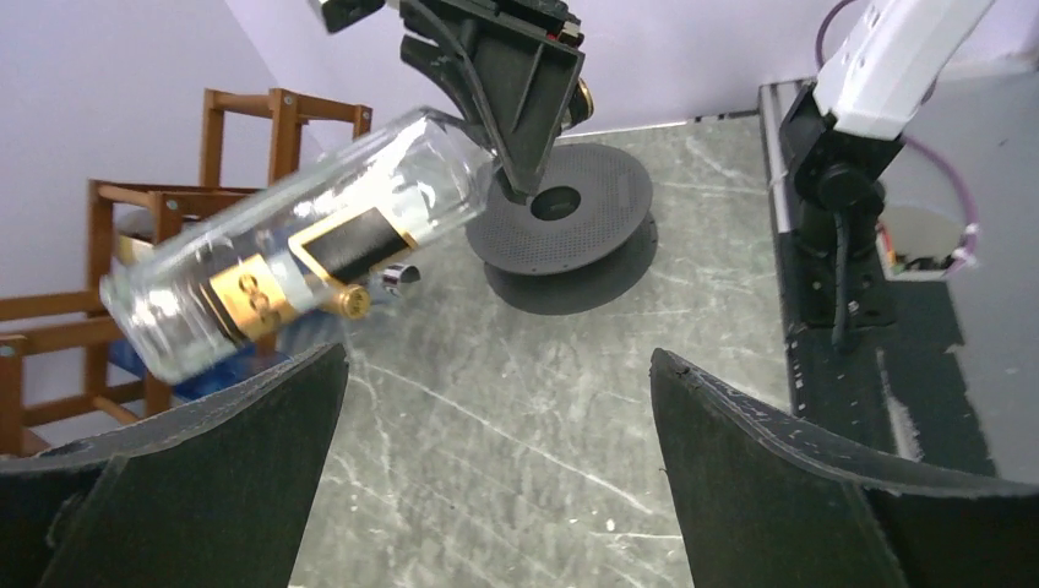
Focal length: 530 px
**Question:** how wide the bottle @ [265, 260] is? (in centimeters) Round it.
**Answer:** 7 centimeters.

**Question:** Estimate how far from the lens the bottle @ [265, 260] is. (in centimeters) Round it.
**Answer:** 27 centimeters.

